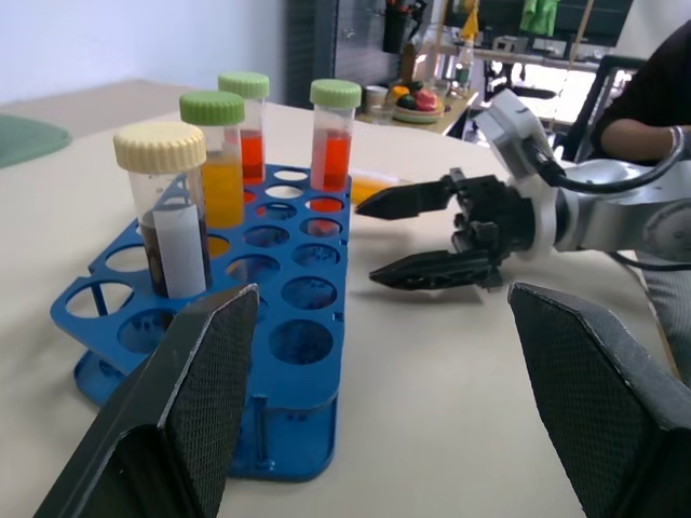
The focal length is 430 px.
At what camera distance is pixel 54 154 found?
474 millimetres

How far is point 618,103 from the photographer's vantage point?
923 millimetres

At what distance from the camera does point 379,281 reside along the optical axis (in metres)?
0.293

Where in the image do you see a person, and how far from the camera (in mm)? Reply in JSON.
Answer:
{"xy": [648, 98], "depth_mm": 891}

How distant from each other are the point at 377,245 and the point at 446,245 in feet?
0.193

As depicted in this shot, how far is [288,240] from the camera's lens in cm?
25.3

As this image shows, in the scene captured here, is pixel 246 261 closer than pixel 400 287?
Yes

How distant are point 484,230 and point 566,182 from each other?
5.9 centimetres

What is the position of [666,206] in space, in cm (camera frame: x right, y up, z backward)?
(21.2, 3.6, -27.8)

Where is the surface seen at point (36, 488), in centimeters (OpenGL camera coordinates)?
(-12.4, -9.1, -16.7)

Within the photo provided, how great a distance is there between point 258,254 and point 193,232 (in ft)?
0.168

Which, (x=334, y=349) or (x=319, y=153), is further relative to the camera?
(x=319, y=153)

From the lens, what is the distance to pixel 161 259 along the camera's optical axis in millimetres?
188

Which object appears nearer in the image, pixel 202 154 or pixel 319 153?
pixel 202 154

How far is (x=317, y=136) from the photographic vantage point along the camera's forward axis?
299 millimetres

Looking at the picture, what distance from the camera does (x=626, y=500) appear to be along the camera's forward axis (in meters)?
0.062

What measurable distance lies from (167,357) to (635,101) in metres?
1.118

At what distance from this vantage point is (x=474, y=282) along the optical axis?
0.980ft
